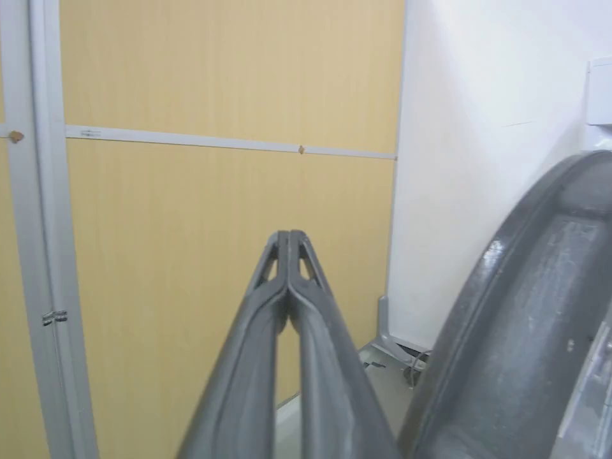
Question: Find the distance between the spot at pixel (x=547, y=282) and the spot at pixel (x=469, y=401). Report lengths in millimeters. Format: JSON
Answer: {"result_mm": 74}

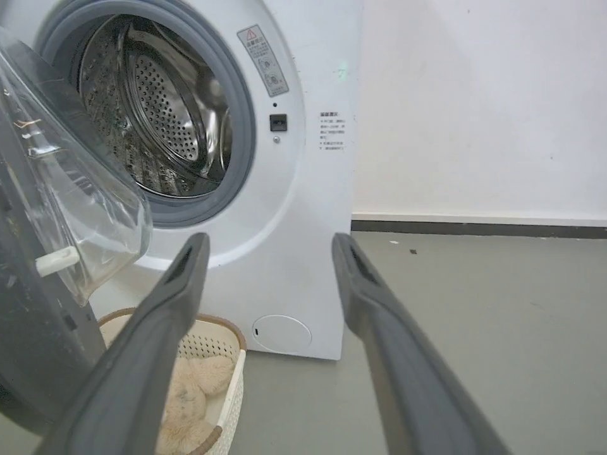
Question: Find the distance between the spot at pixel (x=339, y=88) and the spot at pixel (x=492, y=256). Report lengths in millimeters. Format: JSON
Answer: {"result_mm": 803}

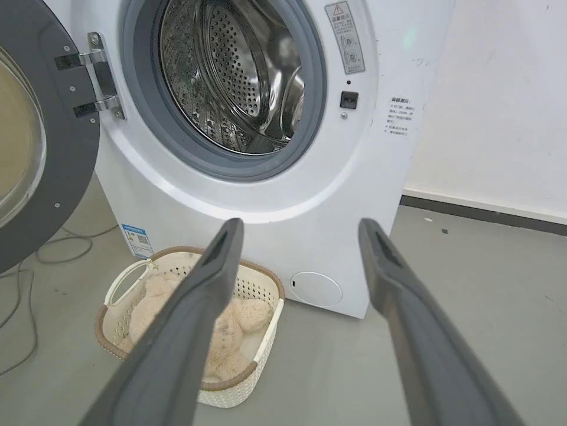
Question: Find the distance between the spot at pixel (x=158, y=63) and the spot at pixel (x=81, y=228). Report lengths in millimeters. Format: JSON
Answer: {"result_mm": 666}

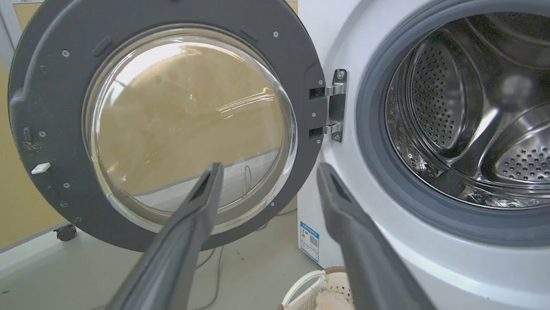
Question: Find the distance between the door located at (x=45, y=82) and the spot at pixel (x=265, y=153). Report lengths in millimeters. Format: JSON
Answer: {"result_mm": 291}

